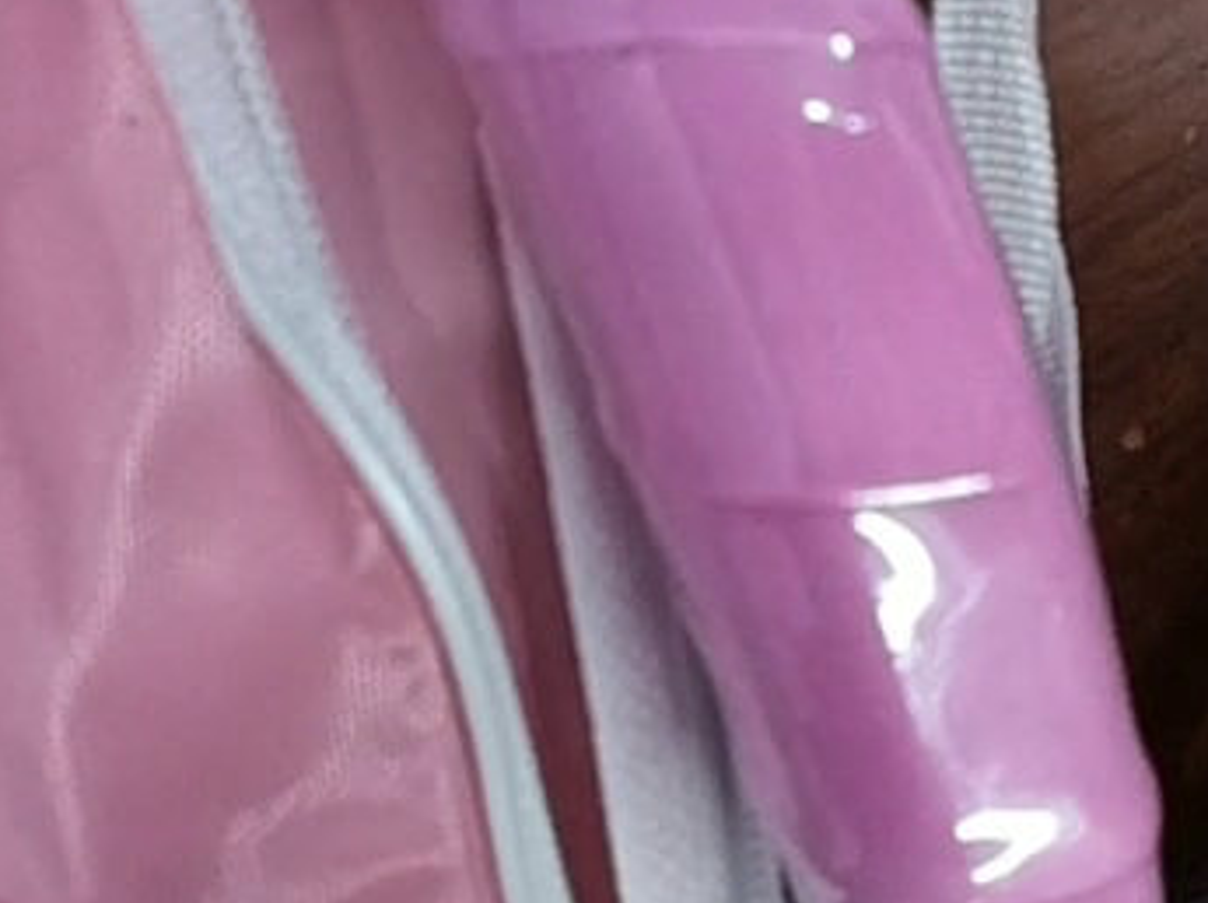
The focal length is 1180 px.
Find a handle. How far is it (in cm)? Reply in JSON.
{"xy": [821, 435], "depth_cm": 6.1}
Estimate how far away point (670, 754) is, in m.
0.084
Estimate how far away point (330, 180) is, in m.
0.071
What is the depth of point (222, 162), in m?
0.069
